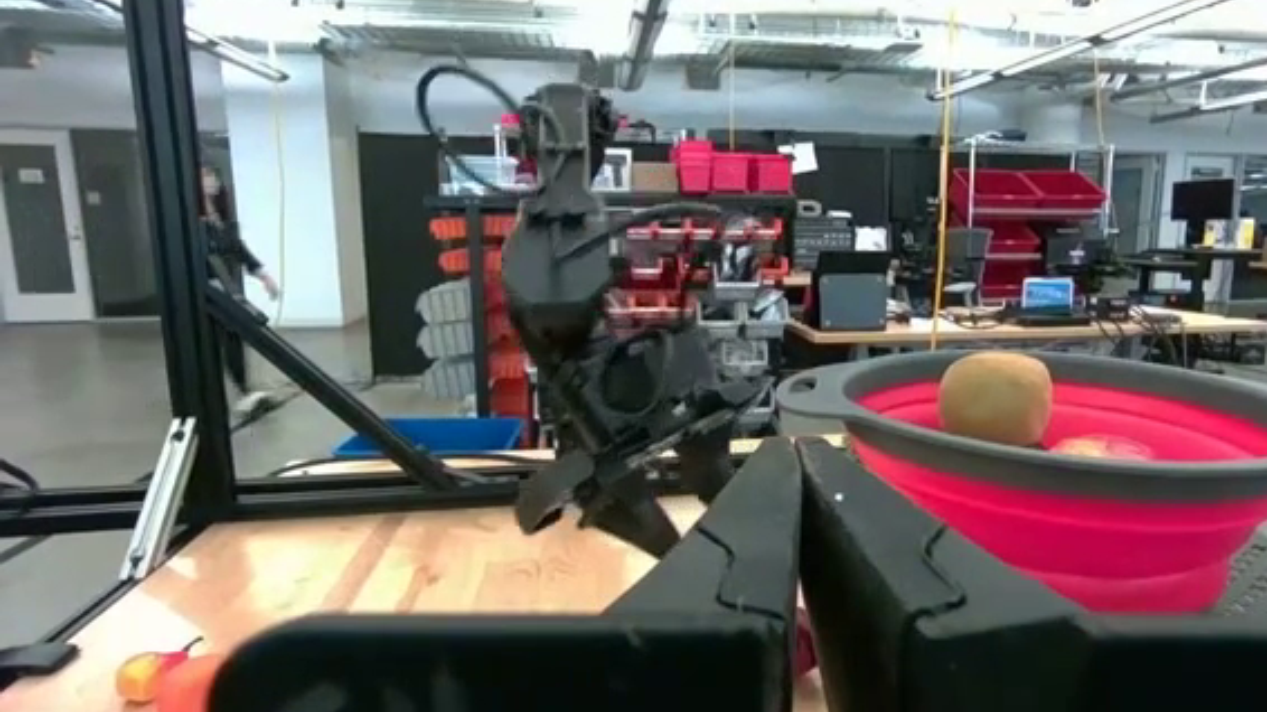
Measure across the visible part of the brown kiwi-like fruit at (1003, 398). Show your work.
True size ≈ 4.8 cm
Edge pixels: (939, 398), (1050, 398)
Apparent size = 1050 - 939 = 111 px
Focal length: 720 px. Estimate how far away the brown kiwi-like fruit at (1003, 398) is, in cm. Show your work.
Depth = focal length * true size / apparent size = 720 * 4.8 / 111 = 31.1 cm
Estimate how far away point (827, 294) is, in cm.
247.6
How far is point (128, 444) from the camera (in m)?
3.323
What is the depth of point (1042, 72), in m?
5.459
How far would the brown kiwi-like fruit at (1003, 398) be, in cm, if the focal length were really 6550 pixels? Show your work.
Depth = focal length * true size / apparent size = 6550 * 4.8 / 111 = 283.2 cm
